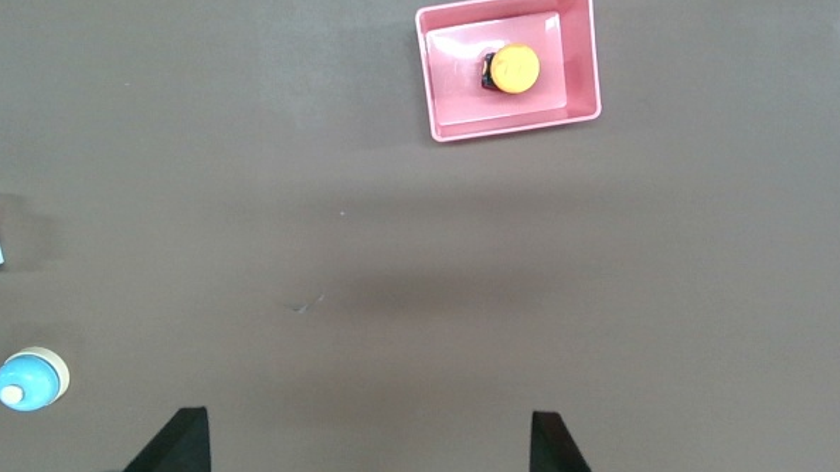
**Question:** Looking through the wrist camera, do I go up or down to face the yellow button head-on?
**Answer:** Up.

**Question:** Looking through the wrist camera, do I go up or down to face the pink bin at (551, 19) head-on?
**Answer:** Up.

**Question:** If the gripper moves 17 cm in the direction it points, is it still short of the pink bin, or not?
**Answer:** Yes.

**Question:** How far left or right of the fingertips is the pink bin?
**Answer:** Right: 14.4 cm.

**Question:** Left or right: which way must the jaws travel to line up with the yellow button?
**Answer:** Right.

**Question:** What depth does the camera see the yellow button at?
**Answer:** 44.2 cm.

